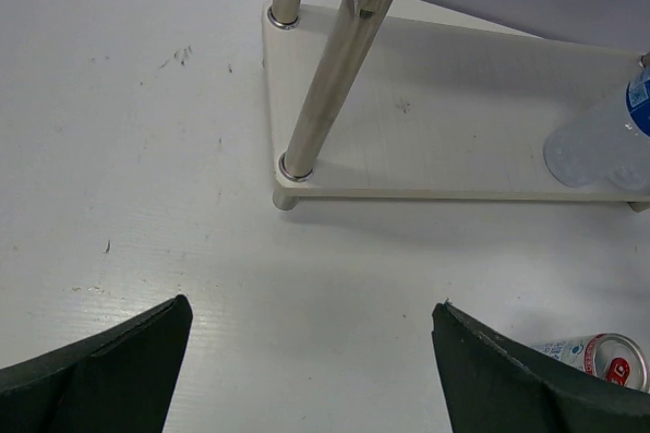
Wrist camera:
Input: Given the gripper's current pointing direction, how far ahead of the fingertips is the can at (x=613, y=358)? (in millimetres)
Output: Around 62 millimetres
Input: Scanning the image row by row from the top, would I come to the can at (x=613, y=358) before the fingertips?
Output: No
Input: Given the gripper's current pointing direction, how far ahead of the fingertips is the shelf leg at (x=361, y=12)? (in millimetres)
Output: Around 138 millimetres
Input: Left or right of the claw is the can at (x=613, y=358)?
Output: Right
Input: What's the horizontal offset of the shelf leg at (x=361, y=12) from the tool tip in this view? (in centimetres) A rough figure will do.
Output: 2 centimetres right
